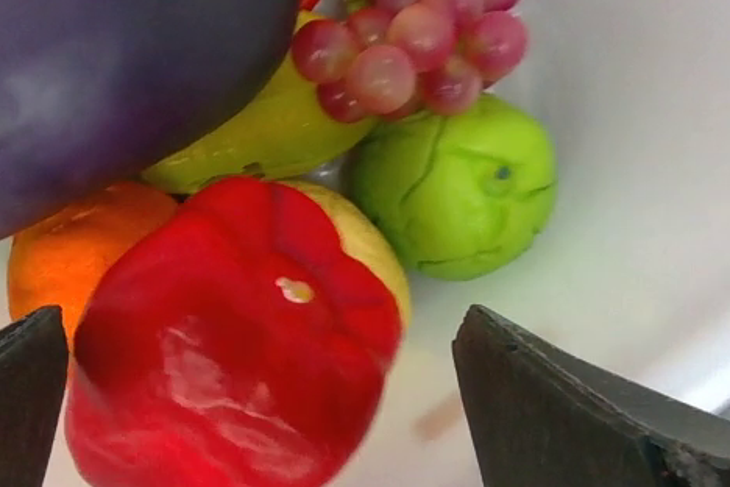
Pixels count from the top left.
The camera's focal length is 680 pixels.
Pick the item nearer the photo's left edge: the purple eggplant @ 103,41 or the red bell pepper @ 236,337? Answer: the purple eggplant
If a pan meant to centre the purple eggplant went the right way but far too far, which edge of the view would the purple eggplant drift toward, left or right? Answer: right
With the camera held level facing north, which way from centre lies the white basket @ 724,77, west or east? Answer: east
Ignoring the half of the frame that the red bell pepper @ 236,337 is missing from, which half remains to look at, right or left? Answer: left
